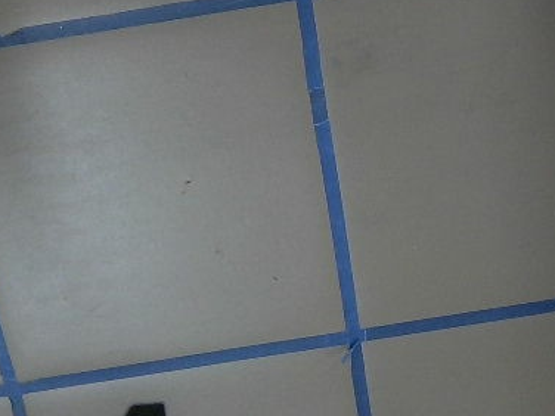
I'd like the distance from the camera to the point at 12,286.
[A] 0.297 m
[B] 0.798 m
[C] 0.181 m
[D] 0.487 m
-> D
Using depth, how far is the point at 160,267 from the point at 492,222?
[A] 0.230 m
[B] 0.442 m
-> A
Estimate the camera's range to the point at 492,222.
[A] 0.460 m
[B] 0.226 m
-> A
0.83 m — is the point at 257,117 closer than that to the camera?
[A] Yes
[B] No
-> A
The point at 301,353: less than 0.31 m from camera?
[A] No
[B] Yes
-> A
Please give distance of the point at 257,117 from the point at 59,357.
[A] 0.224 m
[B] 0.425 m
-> A
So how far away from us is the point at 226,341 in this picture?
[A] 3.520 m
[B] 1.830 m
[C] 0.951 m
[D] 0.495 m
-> D
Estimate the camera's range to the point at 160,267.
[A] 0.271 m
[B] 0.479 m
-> B
